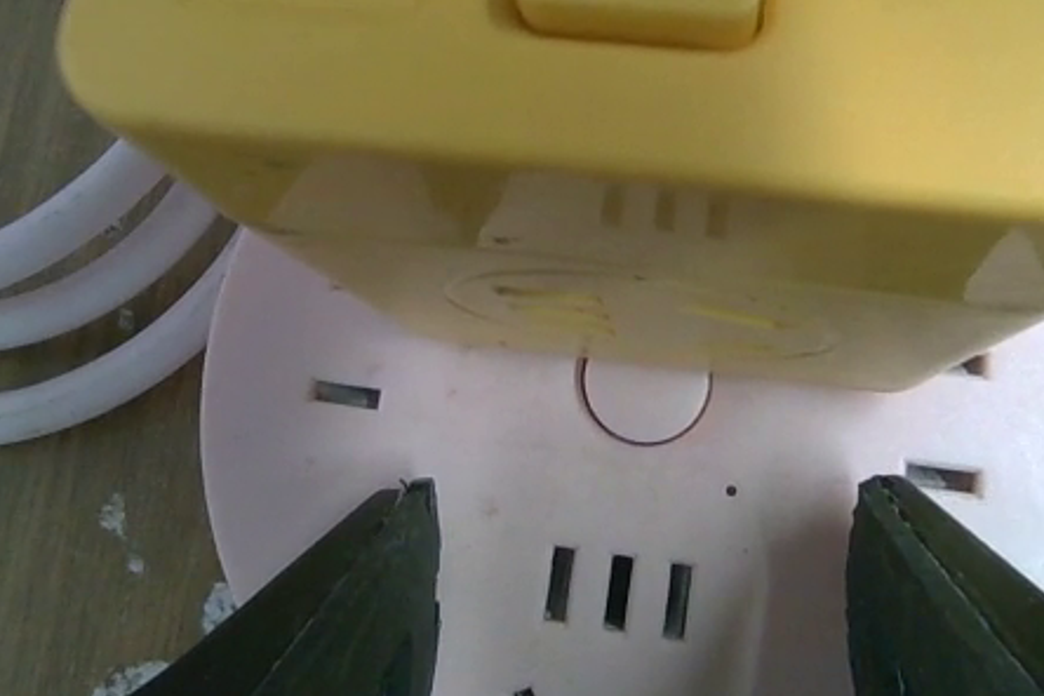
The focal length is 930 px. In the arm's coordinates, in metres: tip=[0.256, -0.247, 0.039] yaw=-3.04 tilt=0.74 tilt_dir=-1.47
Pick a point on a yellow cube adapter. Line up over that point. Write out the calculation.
Yellow cube adapter: at (725, 19)
Where the gripper would land: (638, 540)
Offset right in the picture ≈ 0.005 m
Offset up in the picture ≈ 0.027 m
Picture right, in the arm's axes = (cos(yaw), sin(yaw)) = (cos(-3.04), sin(-3.04)) = (-0.995, -0.101)
Picture up, in the arm's axes = (-sin(yaw), cos(yaw)) = (0.101, -0.995)
Move = offset right × picture right + offset up × picture up = 0.005 × (-0.995, -0.101) + 0.027 × (0.101, -0.995) = (-0.002, -0.027) m
Target = tip + move = (0.256, -0.247) + (-0.002, -0.027) = (0.254, -0.274) m
Distance to move = √((-0.002)² + (-0.027)²) = 0.027 m
Already lined up (within 0.02 m)? 0.027 ≥ 0.02, so no
